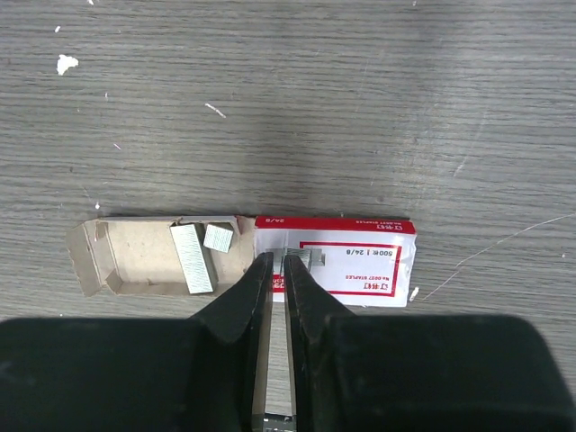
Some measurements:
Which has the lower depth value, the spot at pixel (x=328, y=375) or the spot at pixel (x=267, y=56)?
the spot at pixel (x=328, y=375)
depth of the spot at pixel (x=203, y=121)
~5.8in
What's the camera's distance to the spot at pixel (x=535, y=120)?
~5.3in
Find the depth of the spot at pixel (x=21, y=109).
~6.1in
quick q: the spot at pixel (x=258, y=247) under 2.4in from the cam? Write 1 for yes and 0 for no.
0
